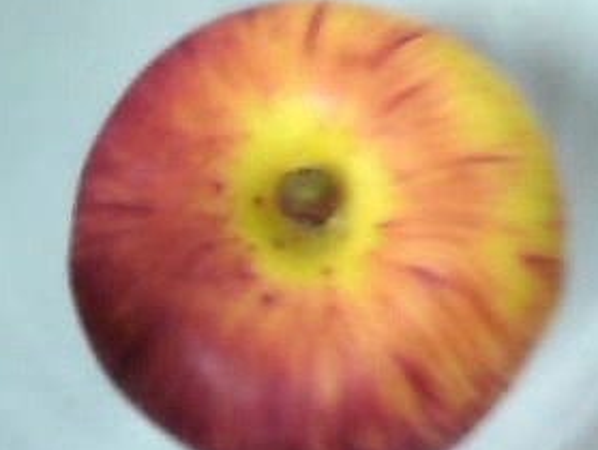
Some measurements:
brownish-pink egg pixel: not in frame
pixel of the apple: (314, 234)
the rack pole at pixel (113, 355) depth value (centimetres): not in view
